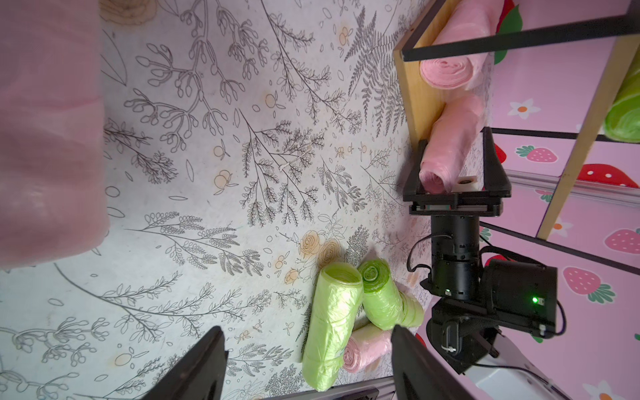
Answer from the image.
How far from the camera would you say the surface at (311,44) is? I need it in mm. Answer in a sentence.
Its depth is about 179 millimetres.
Which is closer to the camera if you compare the surface at (46,231) and the surface at (128,123)? Answer in a sentence.
The nearer one is the surface at (46,231).
Depth-wise, which is further back, the surface at (521,67) or the surface at (48,56)? Answer in a sentence.
The surface at (521,67) is more distant.
